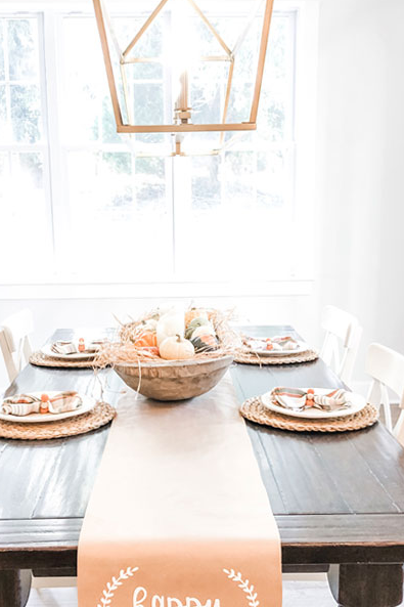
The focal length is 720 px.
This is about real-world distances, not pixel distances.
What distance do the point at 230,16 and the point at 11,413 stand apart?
331cm

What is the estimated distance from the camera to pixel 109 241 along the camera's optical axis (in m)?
4.50

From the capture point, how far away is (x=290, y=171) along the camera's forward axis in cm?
452

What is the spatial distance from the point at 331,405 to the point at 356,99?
3.00 m

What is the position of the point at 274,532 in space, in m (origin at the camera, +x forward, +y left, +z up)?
(1.23, -0.13, -0.40)

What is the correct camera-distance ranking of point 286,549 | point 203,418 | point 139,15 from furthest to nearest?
point 139,15, point 203,418, point 286,549

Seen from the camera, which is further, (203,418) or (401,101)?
(401,101)

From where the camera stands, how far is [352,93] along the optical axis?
4386mm

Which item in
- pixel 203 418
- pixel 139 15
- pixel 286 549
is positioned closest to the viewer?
pixel 286 549

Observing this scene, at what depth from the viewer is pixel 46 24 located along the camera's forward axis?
4252 mm

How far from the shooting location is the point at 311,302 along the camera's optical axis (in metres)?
4.54

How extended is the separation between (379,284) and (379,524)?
11.2ft

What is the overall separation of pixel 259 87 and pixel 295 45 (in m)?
3.10

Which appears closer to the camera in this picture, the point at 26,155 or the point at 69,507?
the point at 69,507

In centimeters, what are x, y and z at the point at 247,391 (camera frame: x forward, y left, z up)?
(214, -13, -26)

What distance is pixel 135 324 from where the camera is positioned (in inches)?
81.4

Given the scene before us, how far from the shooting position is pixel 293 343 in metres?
2.65

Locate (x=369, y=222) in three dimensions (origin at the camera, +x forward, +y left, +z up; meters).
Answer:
(4.49, -1.03, 0.49)

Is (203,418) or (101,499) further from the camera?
(203,418)

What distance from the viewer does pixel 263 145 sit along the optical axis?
177 inches

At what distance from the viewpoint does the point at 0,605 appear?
1336mm

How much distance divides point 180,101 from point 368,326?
3.25 m

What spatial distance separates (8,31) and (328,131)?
1.99 m
